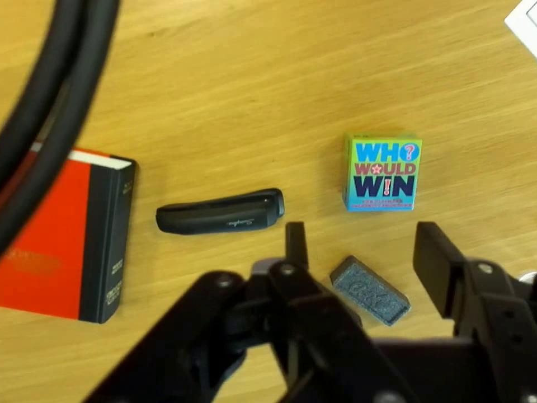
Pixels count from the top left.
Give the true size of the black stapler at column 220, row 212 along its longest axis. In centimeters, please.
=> 17.2
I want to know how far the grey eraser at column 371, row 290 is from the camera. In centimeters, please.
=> 62.0
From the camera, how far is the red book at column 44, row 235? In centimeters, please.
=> 52.9
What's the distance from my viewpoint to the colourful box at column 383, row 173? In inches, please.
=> 20.2
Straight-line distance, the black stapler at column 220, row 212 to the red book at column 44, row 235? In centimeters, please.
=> 22.8
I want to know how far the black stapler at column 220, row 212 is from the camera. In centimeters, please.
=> 53.6
